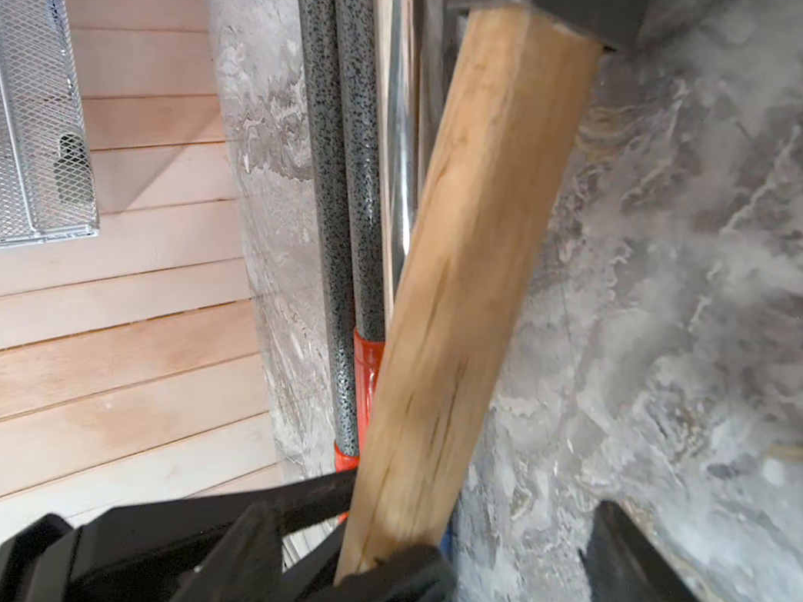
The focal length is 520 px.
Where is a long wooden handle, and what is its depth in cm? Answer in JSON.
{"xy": [529, 65], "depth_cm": 8.8}
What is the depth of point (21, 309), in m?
0.546
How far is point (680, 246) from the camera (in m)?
0.111
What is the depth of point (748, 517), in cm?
10.7
